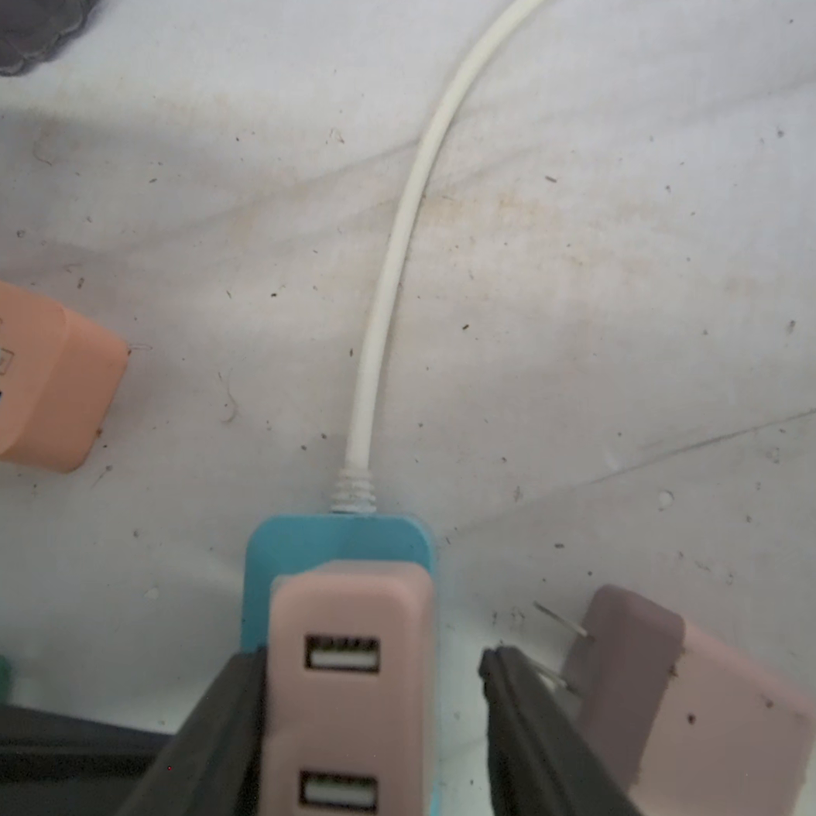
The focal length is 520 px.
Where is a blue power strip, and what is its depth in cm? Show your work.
Position in the image: (293, 542)
Opposite edges: (243, 591), (417, 522)
Size in the image = sqrt((417 - 243)^2 + (591 - 522)^2) = 187 px
Physical size: about 4.8 cm
Distance = focal length * physical size / size in the image = 520 * 4.8 / 187 = 13.3 cm
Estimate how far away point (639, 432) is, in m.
0.158
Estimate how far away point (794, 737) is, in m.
0.115
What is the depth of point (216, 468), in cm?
17.4
